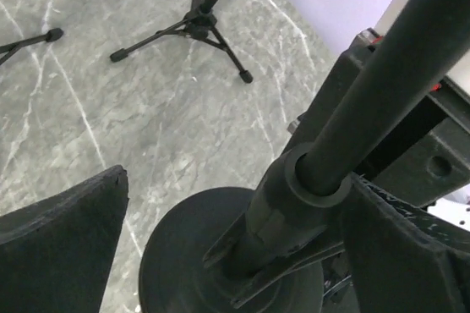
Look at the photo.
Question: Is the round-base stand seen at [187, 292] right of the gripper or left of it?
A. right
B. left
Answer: B

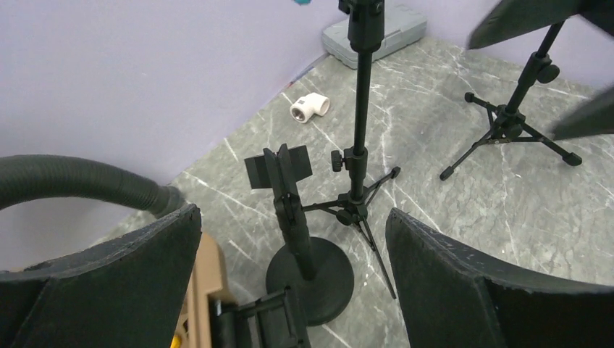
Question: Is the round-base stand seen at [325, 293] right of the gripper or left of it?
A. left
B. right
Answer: B

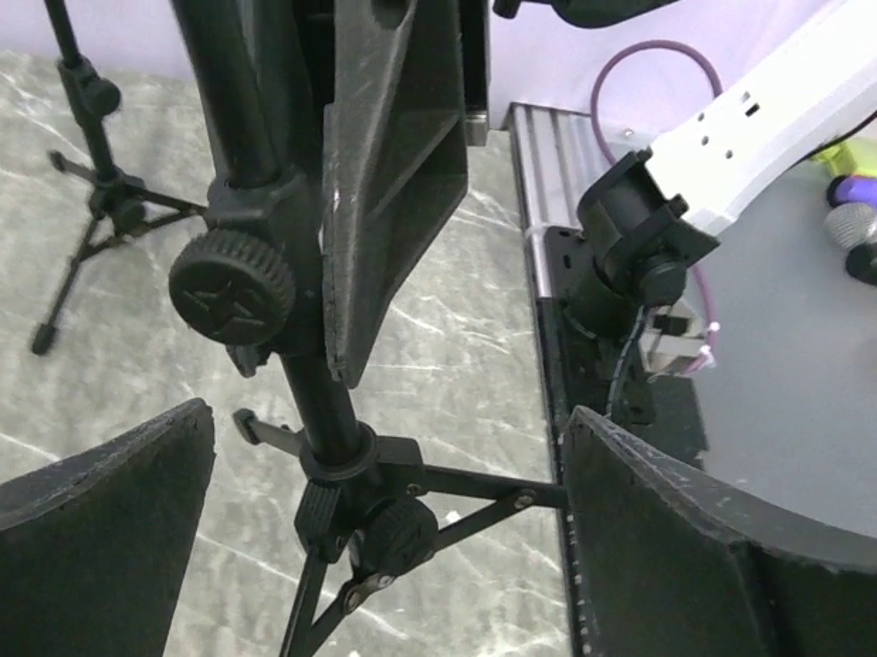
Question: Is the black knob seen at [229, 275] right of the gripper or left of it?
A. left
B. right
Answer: A

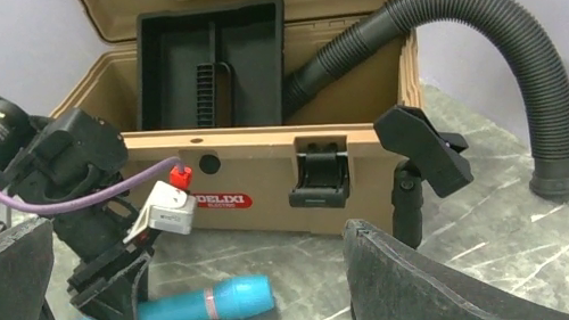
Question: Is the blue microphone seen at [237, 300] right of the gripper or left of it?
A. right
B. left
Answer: A

